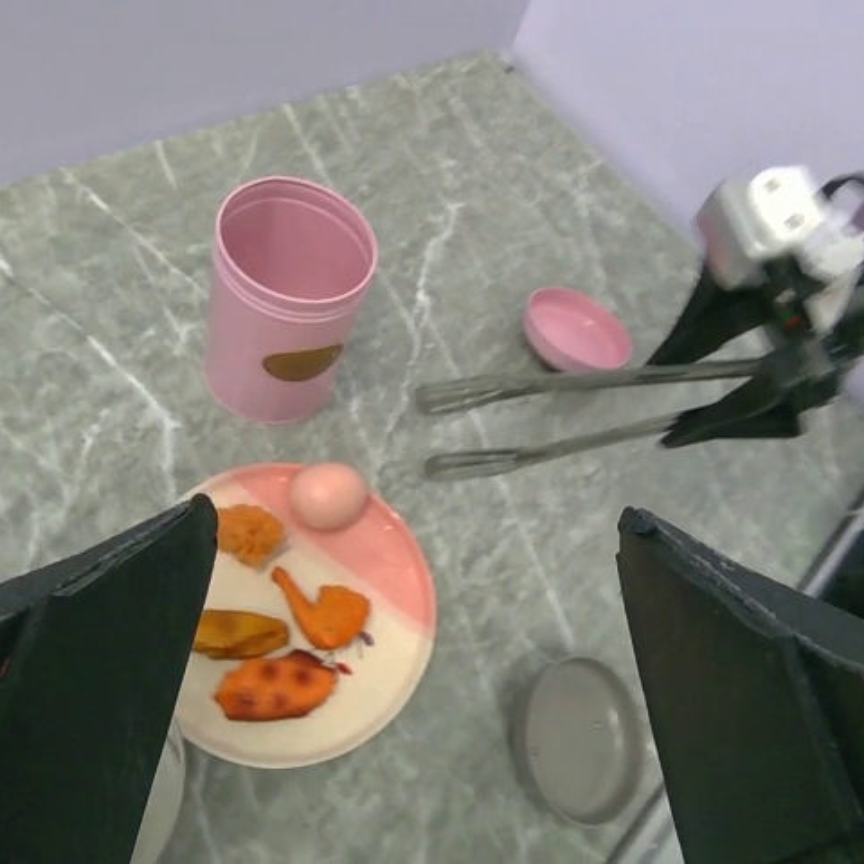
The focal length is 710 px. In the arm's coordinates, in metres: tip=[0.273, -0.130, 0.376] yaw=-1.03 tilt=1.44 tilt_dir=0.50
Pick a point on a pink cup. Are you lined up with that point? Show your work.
Pink cup: pixel (294, 247)
Where the gripper would land, going straight down: (258, 749)
Gap right in the picture ~ -0.031 m (measured in the arm's xy plane; from this camera angle, the point appears right of the landing spot)
Gap up in the picture ~ 0.330 m
Picture right, in the arm's axes = (cos(yaw), sin(yaw)) = (cos(-1.03), sin(-1.03)) = (0.515, -0.857)
Picture up, in the arm's axes = (-sin(yaw), cos(yaw)) = (0.857, 0.515)
Move = gap right * picture right + gap up * picture up = -0.031 * (0.515, -0.857) + 0.330 * (0.857, 0.515) = (0.267, 0.197) m
Goal = tip + move = (0.273, -0.130) + (0.267, 0.197) = (0.540, 0.067) m
Distance to move = sqrt(0.267**2 + 0.197**2) = 0.332 m
Lined up (within 0.02 m)? 0.332 >= 0.02, so no
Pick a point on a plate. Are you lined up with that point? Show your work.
Plate: pixel (375, 557)
Where the gripper would land, going straight down: (258, 749)
Gap right in the picture ~ 0.066 m
Gap up in the picture ~ 0.137 m
Picture right, in the arm's axes = (cos(yaw), sin(yaw)) = (cos(-1.03), sin(-1.03)) = (0.515, -0.857)
Picture up, in the arm's axes = (-sin(yaw), cos(yaw)) = (0.857, 0.515)
Move = gap right * picture right + gap up * picture up = 0.066 * (0.515, -0.857) + 0.137 * (0.857, 0.515) = (0.151, 0.014) m
Goal = tip + move = (0.273, -0.130) + (0.151, 0.014) = (0.424, -0.116) m
Distance to move = sqrt(0.151**2 + 0.014**2) = 0.152 m
Lined up (within 0.02 m)? 0.152 >= 0.02, so no
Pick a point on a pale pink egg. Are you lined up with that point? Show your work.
Pale pink egg: pixel (326, 490)
Where the gripper would land, going straight down: (258, 749)
Gap right in the picture ~ 0.020 m
Gap up in the picture ~ 0.163 m
Picture right, in the arm's axes = (cos(yaw), sin(yaw)) = (cos(-1.03), sin(-1.03)) = (0.515, -0.857)
Picture up, in the arm's axes = (-sin(yaw), cos(yaw)) = (0.857, 0.515)
Move = gap right * picture right + gap up * picture up = 0.020 * (0.515, -0.857) + 0.163 * (0.857, 0.515) = (0.150, 0.067) m
Goal = tip + move = (0.273, -0.130) + (0.150, 0.067) = (0.423, -0.063) m
Distance to move = sqrt(0.150**2 + 0.067**2) = 0.164 m
Lined up (within 0.02 m)? 0.164 >= 0.02, so no
